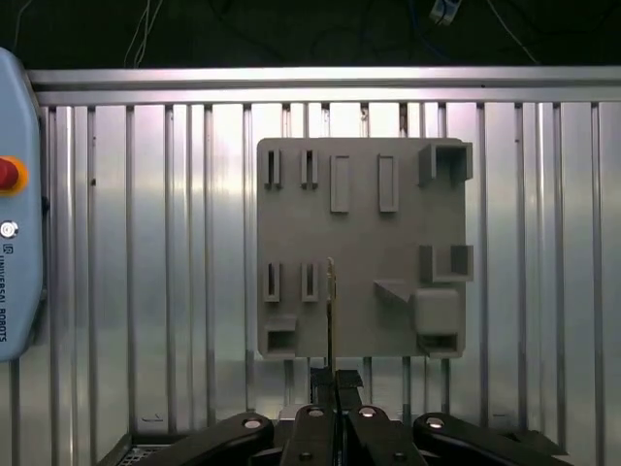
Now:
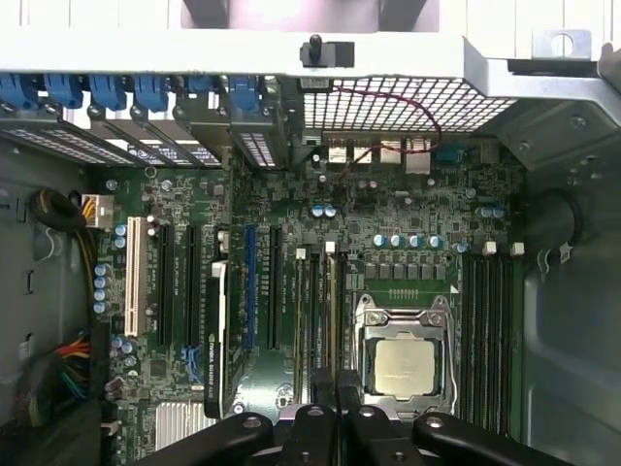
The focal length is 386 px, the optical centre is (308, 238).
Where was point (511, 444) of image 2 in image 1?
on the gripper
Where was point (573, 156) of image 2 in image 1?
out of view
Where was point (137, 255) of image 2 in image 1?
out of view
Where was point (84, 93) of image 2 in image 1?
out of view
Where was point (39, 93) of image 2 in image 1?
out of view
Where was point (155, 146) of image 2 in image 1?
out of view
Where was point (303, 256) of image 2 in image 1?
out of view
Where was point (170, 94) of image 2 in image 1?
out of view
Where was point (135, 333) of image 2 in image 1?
out of view
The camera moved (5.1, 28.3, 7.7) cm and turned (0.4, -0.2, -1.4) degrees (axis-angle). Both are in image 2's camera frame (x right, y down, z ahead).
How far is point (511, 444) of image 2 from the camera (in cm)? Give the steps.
In image 1: it moves with the camera, so can't triangulate
Depth by eye ≈ 9.8 cm
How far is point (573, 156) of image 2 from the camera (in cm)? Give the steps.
In image 1: out of view, so can't triangulate
Depth by eye ≈ 20.2 cm
